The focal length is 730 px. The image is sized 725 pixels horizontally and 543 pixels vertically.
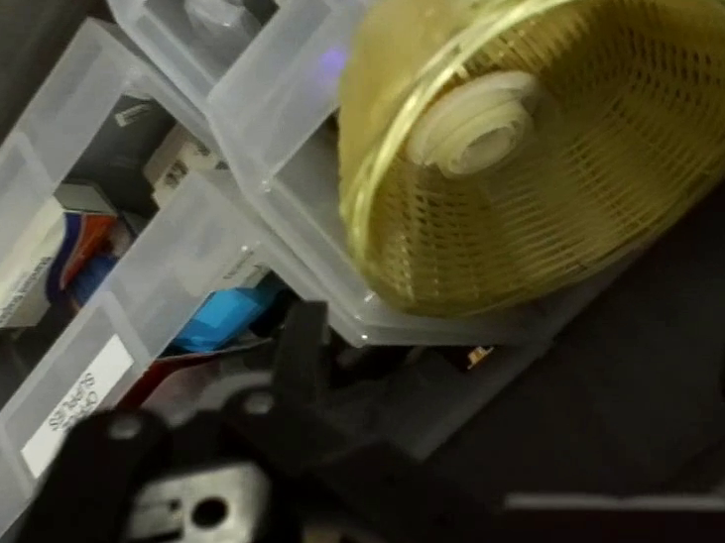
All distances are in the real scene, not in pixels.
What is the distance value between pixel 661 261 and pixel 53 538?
0.431 meters

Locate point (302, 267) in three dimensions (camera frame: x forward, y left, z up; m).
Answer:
(0.298, 0.024, 0.002)

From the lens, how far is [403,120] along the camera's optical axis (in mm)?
199

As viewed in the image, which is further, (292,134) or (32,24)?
(32,24)

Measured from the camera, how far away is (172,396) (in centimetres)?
40.8

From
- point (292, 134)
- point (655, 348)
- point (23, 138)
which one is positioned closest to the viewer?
point (292, 134)

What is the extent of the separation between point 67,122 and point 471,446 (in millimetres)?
341

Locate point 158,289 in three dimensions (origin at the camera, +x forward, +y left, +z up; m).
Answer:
(0.342, 0.094, -0.008)

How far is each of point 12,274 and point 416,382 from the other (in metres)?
0.273

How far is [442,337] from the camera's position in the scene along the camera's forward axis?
35.4 cm

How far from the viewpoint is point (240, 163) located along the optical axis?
0.291 metres

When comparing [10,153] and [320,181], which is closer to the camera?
[320,181]

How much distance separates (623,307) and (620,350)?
28 millimetres

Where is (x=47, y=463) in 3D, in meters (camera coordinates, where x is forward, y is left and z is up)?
(0.358, 0.150, -0.092)

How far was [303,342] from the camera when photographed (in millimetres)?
137

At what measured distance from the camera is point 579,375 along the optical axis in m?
0.482

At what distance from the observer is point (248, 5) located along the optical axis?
33.2 cm

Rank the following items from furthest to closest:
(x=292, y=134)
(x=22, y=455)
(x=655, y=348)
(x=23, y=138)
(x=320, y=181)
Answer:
(x=655, y=348)
(x=23, y=138)
(x=22, y=455)
(x=320, y=181)
(x=292, y=134)

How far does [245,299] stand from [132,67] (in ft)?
0.431

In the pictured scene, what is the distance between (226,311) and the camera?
0.398 m

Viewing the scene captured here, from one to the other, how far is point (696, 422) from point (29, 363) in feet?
1.461

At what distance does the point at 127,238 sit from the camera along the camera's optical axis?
493 mm

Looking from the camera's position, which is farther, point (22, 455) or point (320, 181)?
point (22, 455)
